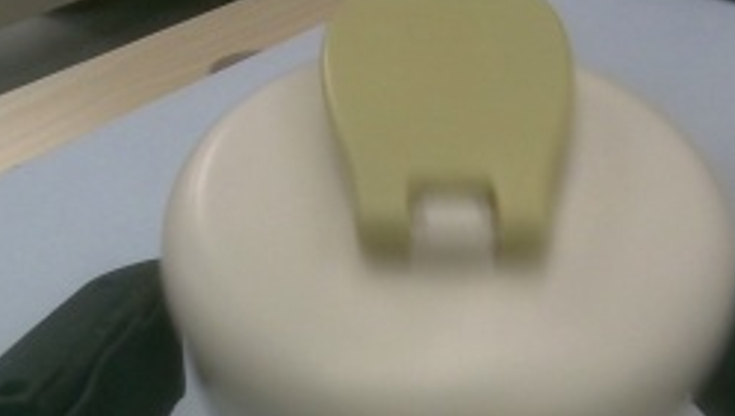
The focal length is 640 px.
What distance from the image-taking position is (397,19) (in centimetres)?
7.9

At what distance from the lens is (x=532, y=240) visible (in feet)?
0.217

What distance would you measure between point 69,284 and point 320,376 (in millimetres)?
197

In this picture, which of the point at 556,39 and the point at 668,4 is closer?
the point at 556,39

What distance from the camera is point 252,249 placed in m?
0.070

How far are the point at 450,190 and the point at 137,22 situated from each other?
2.006 metres

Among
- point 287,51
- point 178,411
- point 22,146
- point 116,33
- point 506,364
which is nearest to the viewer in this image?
point 506,364

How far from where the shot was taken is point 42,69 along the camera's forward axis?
5.499 feet

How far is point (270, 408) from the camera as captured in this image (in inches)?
2.49

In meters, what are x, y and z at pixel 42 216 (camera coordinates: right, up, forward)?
(-0.129, -0.004, 0.256)

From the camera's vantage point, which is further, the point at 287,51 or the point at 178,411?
the point at 287,51

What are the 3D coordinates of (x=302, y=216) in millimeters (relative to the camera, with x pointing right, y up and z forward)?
(-7, -1, 73)

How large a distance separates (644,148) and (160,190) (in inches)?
8.88

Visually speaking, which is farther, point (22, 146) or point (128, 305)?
point (22, 146)

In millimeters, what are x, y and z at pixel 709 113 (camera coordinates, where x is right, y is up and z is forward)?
(173, 47, 324)

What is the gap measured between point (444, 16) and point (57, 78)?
0.363 metres

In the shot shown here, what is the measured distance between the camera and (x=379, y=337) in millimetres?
62

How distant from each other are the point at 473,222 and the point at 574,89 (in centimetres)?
2.2

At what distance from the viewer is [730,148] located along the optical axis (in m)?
0.300

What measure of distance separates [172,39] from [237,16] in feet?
0.173

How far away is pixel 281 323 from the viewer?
0.064 metres

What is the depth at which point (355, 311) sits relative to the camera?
64 mm

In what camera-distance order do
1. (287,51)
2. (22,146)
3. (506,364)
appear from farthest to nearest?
(287,51), (22,146), (506,364)
